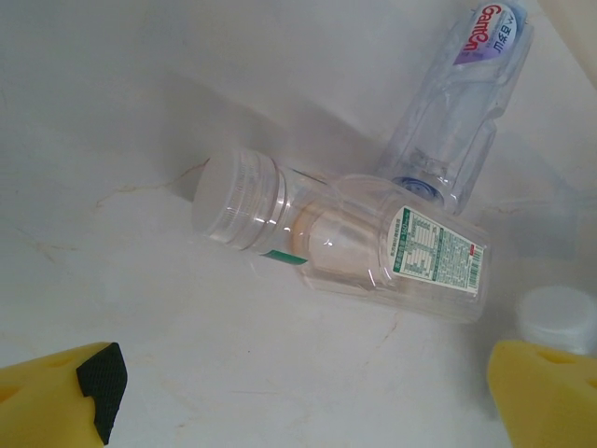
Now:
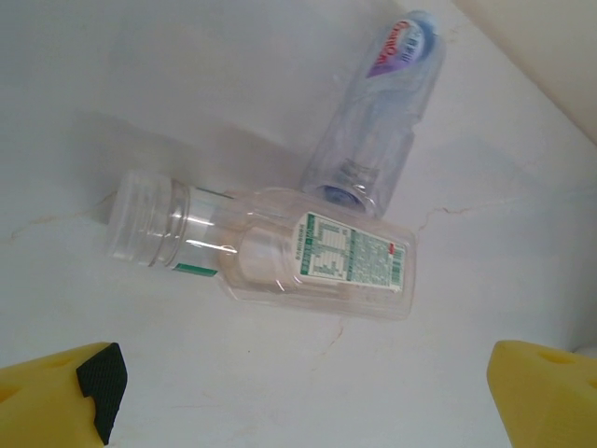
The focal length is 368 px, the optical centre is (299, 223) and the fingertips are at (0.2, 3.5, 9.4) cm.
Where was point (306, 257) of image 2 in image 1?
[399, 253]
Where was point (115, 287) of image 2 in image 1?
[193, 267]
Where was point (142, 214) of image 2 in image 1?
[247, 197]
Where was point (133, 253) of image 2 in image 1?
[231, 236]
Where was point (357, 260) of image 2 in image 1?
[442, 260]
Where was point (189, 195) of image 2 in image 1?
[285, 177]
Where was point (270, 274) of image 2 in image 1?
[363, 269]
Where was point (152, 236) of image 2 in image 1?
[254, 221]
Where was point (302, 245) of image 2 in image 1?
[397, 241]
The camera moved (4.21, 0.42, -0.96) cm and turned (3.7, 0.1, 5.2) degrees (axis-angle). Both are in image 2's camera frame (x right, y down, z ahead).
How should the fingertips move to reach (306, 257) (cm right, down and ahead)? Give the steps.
Same point in image 1: (399, 253)
Lens distortion: small
Without the rotation = (399, 253) rotated by (-3.7, -0.1, -5.2) degrees = (402, 268)
Shift in x = 402 - 306 = 96 px
Pixels from centre = 402 - 299 = 103 px
Depth = (focal length · move right - pixels from centre · move ahead) / shift = (368 · 4.21 - 103 · (-0.96)) / 96 = (1549.28 - (-98.88)) / 96 = 1648.16 / 96 = 17.2 cm
Right of the camera = (x - centre x) · depth / focal length = (306 - 299) · 17.2 / 368 = 0.3 cm
Down from the camera = (y - centre y) · depth / focal length = (257 - 223) · 17.2 / 368 = 1.6 cm
From the fingertips = (right, down, depth) - fingertips = (0.3, 1.6, 17.2) - (0.2, 3.5, 9.4) = (0.1, -1.9, 7.8) cm
Would the fingertips close on that exact spot? no
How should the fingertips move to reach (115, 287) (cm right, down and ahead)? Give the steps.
Same point in image 1: (193, 267)
Lens distortion: small
Without the rotation = (193, 267) rotated by (-3.7, -0.1, -5.2) degrees = (197, 301)
Shift in x = 197 - 115 = 82 px
Pixels from centre = 197 - 299 = -102 px
Depth = (focal length · move right - pixels from centre · move ahead) / shift = (368 · 4.21 - (-102) · (-0.96)) / 82 = (1549.28 - 97.92) / 82 = 1451.36 / 82 = 17.7 cm
Right of the camera = (x - centre x) · depth / focal length = (115 - 299) · 17.7 / 368 = -8.8 cm
Down from the camera = (y - centre y) · depth / focal length = (287 - 223) · 17.7 / 368 = 3.1 cm
From the fingertips = (right, down, depth) - fingertips = (-8.8, 3.1, 17.7) - (0.2, 3.5, 9.4) = (-9.0, -0.4, 8.3) cm
Would the fingertips close on that exact spot? no
